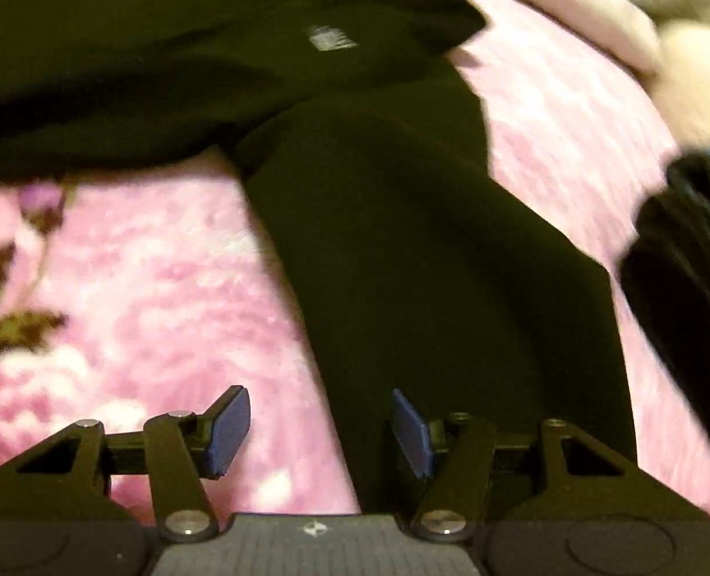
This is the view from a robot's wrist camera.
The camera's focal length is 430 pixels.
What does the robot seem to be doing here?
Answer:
Handling or folding clothing
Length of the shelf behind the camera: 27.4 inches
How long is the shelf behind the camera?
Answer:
The shelf behind the camera is 27.4 inches long.
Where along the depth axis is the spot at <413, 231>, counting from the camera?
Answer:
~195 millimeters
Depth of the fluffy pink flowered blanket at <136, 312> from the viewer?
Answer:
~160 millimeters
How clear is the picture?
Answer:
It is somewhat soft and grainy, with little detail showing in the dark fabric.
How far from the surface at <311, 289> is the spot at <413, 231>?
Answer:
~55 millimeters
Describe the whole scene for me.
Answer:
A dark garment is spread out on a fluffy pink blanket with a floral pattern. A gripper with two blue-padded fingers reaches in from the bottom edge, and another dark, blurry object is at the right. Some pale, soft-looking things are in the top right corner.
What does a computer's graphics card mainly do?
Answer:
It processes and renders the images shown on the display.
